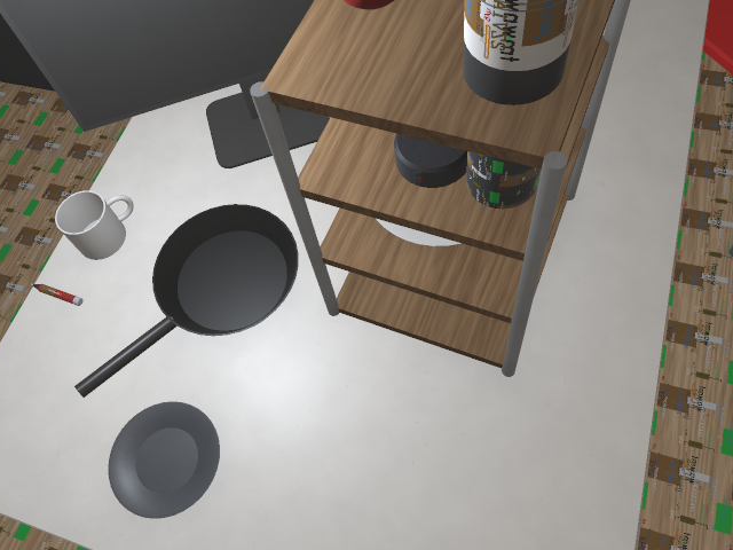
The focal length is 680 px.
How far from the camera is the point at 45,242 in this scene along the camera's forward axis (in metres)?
1.940

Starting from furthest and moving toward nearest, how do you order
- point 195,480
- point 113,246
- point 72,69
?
point 113,246 → point 72,69 → point 195,480

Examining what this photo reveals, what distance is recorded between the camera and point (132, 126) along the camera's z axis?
4.250 ft

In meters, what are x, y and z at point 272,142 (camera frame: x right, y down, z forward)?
(-0.097, -0.136, 0.689)

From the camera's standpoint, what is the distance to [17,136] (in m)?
2.157

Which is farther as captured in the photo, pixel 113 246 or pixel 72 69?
pixel 113 246

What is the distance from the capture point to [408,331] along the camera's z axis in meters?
1.013

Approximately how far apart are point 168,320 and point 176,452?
0.199m

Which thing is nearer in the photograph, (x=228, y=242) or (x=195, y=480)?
(x=195, y=480)

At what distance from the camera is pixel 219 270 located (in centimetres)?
111.2

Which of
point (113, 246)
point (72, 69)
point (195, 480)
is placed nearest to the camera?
point (195, 480)

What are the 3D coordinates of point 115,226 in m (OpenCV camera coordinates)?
(-0.429, -0.083, 1.132)

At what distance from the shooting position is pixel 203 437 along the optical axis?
3.188 feet

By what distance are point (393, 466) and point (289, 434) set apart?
0.157 m

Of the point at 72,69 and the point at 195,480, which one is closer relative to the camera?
the point at 195,480

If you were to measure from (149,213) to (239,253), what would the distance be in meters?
0.201

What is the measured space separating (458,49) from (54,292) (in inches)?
32.08

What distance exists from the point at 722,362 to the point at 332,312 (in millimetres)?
1016

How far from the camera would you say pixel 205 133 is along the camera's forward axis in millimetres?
1266

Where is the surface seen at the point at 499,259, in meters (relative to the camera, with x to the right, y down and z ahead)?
(0.171, -0.020, 0.877)

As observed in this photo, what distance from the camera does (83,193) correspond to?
1.123 metres

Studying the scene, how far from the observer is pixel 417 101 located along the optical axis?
60.6 centimetres

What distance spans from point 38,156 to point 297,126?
4.167 ft
